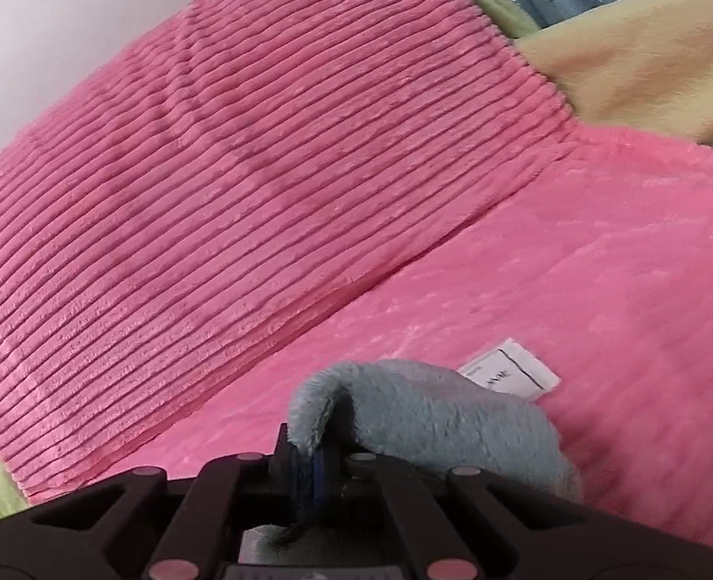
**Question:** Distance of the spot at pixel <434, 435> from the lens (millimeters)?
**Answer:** about 121 mm

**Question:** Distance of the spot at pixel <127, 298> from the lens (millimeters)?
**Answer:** about 499 mm

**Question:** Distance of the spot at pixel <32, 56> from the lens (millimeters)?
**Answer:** about 573 mm

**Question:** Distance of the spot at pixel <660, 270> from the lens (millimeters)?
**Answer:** about 210 mm

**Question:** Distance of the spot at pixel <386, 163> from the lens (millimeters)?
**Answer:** about 494 mm

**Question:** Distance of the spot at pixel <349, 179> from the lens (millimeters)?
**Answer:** about 497 mm

